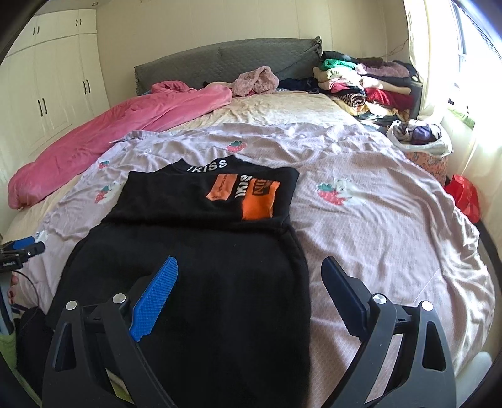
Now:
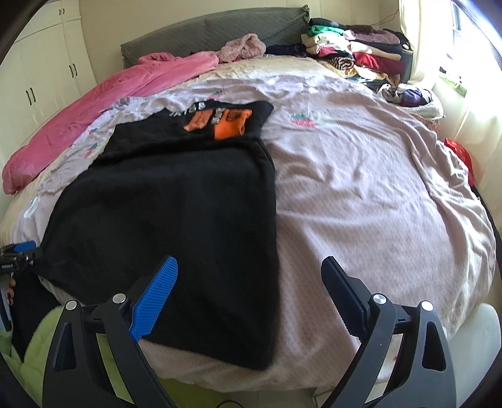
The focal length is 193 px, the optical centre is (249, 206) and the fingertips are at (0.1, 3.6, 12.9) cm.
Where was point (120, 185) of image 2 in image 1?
[142, 265]
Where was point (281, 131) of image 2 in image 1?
[310, 210]
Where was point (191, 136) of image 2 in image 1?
[216, 213]
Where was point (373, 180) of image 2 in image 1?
[395, 271]
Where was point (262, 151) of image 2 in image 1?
[295, 246]
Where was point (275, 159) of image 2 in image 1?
[307, 254]
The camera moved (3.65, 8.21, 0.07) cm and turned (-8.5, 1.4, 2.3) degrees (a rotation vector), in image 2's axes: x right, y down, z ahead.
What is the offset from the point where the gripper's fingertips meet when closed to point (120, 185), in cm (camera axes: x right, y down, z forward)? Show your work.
Same point in image 1: (142, 265)
Lens distortion: too large to triangulate
Estimated depth ≈ 23.0 cm
Right of the camera ≈ -18.6 cm
Down from the camera ≈ -2.9 cm
From the fingertips = (right, down, depth) − fingertips = (-18.6, -2.9, 23.0) − (0.1, 3.6, 12.9) = (-18.7, -6.5, 10.1) cm
If I closed now, would that point be between the fingertips? no
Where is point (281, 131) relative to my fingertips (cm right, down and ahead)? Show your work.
Same point in image 1: (310, 210)
Lens distortion: too large to triangulate
Estimated depth ≈ 29.6 cm
Right of the camera ≈ 5.2 cm
Down from the camera ≈ -12.3 cm
From the fingertips = (right, down, depth) − fingertips = (5.2, -12.3, 29.6) − (0.1, 3.6, 12.9) = (5.1, -15.9, 16.7) cm
If I closed now, would that point be between the fingertips? no
